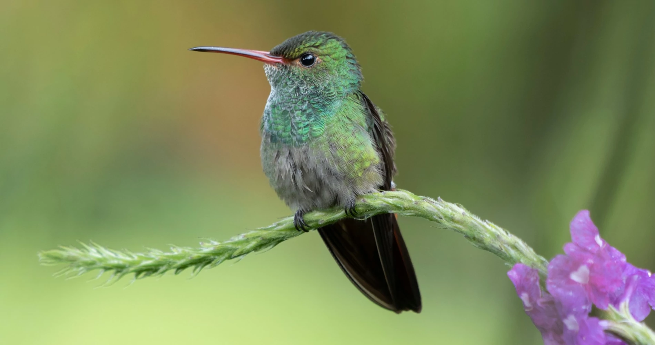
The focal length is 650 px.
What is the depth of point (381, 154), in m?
0.15
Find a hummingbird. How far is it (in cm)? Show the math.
Location: (333, 159)
Edges: (285, 40), (397, 312)
Span in the image = √((397 - 285)² + (312 - 40)²) = 294 px
Actual span ≈ 6.8 cm
Distance from the camera = focal length · actual span / span in the image = 650 · 6.8 / 294 = 15.0 cm
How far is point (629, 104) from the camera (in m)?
0.16
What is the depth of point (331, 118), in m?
0.15
